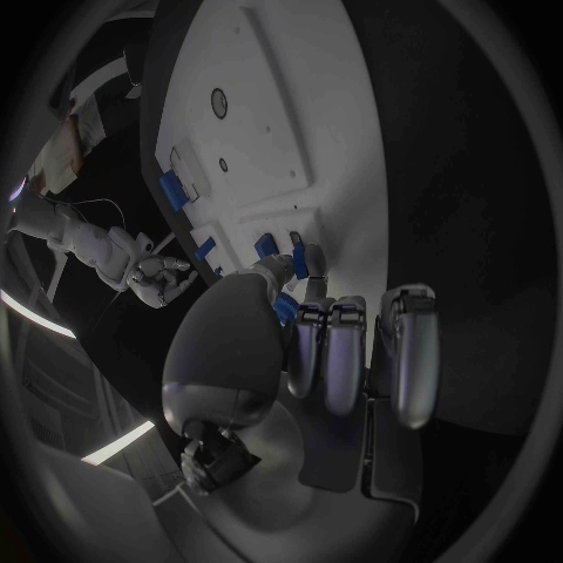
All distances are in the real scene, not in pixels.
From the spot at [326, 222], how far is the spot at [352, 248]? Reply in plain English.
The direct distance between the spot at [326, 222] and the spot at [352, 248] works out to 26 millimetres.
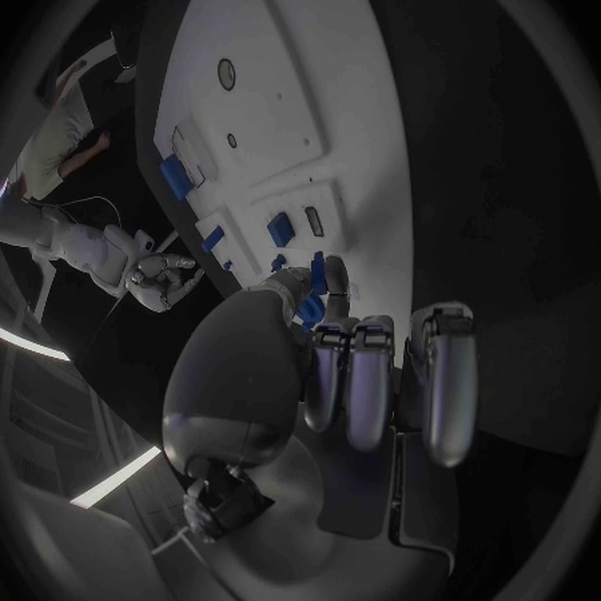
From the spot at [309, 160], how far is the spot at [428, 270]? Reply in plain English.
The direct distance between the spot at [309, 160] and the spot at [428, 270] works out to 113 millimetres.
